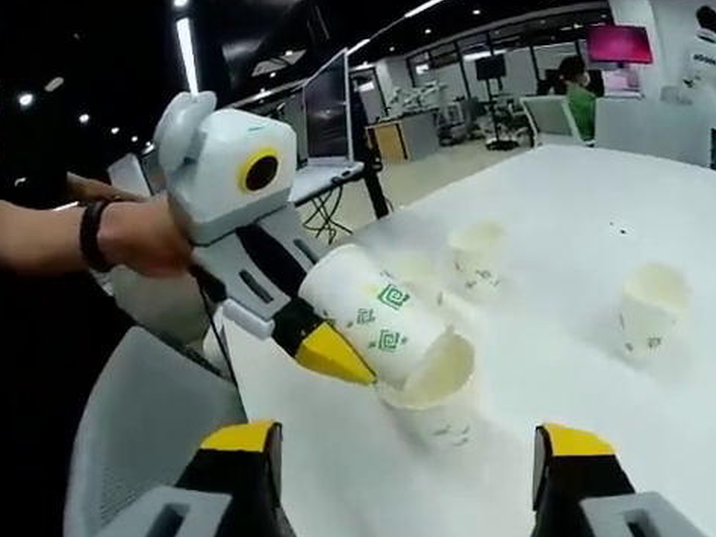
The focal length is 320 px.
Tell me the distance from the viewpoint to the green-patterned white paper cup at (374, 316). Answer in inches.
7.1 in or so.
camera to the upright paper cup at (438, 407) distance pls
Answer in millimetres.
I'd estimate 183 mm.
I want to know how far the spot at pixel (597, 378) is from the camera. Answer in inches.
Its depth is about 8.7 in.
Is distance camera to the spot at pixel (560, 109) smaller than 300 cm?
yes
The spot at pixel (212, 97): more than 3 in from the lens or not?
yes
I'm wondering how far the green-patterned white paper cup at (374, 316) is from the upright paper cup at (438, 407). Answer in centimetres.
Roughly 7.3 cm in a straight line.
